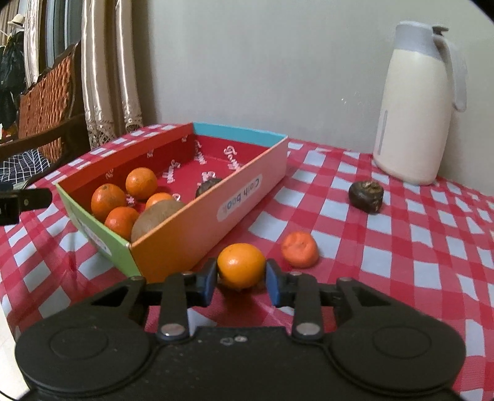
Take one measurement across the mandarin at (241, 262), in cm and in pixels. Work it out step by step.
Physical size ≈ 2.8 cm
Edge pixels: (241, 242), (241, 290)
Size in pixels = 290 − 242 = 48 px
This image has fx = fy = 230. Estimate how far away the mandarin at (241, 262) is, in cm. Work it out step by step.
Distance from the camera = focal length × physical size ÷ size in pixels = 230 × 2.8 ÷ 48 = 13.4 cm
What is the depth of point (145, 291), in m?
0.084
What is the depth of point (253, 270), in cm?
12.9
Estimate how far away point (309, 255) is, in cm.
17.0
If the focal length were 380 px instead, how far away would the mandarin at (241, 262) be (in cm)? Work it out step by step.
Distance from the camera = focal length × physical size ÷ size in pixels = 380 × 2.8 ÷ 48 = 22.2 cm
